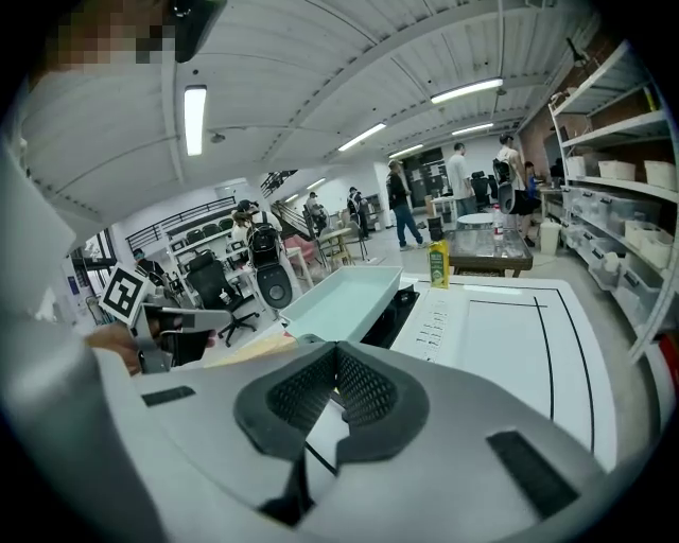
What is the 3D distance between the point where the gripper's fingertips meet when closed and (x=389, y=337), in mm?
162

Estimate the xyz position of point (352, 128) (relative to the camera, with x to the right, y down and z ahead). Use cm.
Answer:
(29.0, -326.2, 304.4)

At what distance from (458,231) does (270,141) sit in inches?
143.23

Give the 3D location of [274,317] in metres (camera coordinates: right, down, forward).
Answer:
(-0.886, 0.660, 2.018)

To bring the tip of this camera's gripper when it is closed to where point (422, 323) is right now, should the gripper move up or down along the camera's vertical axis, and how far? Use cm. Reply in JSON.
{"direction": "down", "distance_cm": 3.3}

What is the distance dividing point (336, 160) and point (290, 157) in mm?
1771

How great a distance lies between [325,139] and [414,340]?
175.57 inches

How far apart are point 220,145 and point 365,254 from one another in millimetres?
3557

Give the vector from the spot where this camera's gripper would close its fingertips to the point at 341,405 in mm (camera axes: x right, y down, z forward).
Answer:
(8, 162, 100)

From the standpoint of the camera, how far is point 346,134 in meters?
3.25

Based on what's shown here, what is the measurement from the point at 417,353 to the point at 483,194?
467.8 centimetres

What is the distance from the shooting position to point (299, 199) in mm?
5837

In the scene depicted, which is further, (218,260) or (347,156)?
(347,156)

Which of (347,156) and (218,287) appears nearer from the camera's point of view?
(218,287)

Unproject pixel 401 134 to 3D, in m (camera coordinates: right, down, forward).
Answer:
(1.779, -3.911, 3.695)

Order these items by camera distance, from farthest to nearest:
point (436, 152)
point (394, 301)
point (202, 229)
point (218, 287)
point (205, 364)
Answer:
point (436, 152), point (202, 229), point (218, 287), point (205, 364), point (394, 301)

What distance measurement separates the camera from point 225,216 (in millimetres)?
2787

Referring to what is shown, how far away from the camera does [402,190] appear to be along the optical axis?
2.58 metres

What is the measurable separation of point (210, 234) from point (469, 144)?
7269mm

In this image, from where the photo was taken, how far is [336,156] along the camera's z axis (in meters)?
4.25

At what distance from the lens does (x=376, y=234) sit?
16.147ft

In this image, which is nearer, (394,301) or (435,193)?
(394,301)

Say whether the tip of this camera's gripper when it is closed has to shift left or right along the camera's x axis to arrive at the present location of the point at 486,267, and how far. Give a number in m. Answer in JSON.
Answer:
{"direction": "right", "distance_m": 0.745}

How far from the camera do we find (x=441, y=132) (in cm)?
334.4

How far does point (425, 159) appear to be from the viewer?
15.106 feet

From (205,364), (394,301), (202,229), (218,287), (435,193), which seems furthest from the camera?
(435,193)

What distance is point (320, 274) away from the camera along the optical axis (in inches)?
128.36
